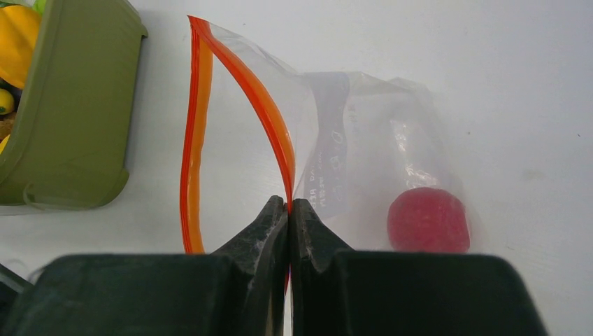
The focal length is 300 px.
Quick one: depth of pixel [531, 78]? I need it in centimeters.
33.9 cm.
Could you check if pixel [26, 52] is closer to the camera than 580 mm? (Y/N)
Y.
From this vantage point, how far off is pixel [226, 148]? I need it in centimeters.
41.4 cm.
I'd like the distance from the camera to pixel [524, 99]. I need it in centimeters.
33.4 cm.
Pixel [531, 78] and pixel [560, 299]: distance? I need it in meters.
0.233 m.
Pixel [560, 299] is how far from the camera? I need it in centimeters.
28.1 cm.
